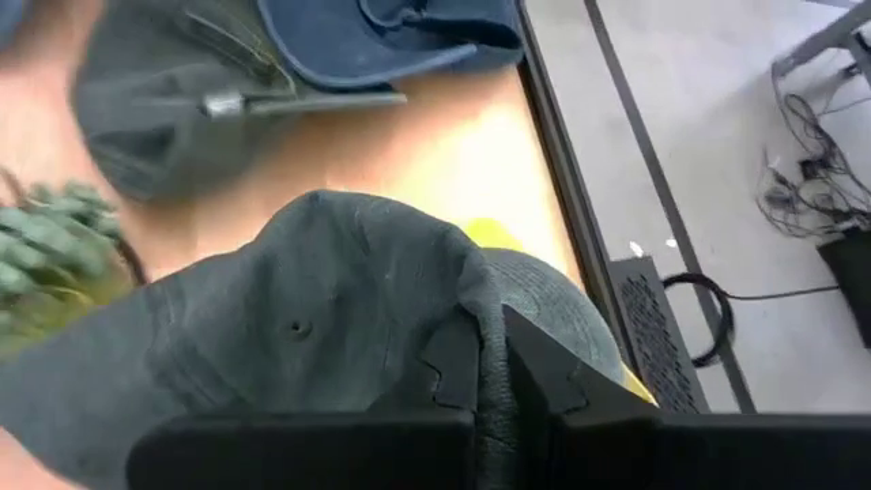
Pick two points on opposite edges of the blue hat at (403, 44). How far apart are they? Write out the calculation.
Real size: about 20.6 cm
Endpoints: (276, 44), (520, 44)
Apparent size = 520 - 276 = 244 px
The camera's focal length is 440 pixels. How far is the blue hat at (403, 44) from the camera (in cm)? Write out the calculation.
Depth = focal length * real size / apparent size = 440 * 20.6 / 244 = 37.1 cm
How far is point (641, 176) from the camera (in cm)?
165.1
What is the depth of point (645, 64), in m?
1.912
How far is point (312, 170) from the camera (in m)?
0.345
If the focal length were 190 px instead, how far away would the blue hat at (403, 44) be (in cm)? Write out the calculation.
Depth = focal length * real size / apparent size = 190 * 20.6 / 244 = 16.0 cm
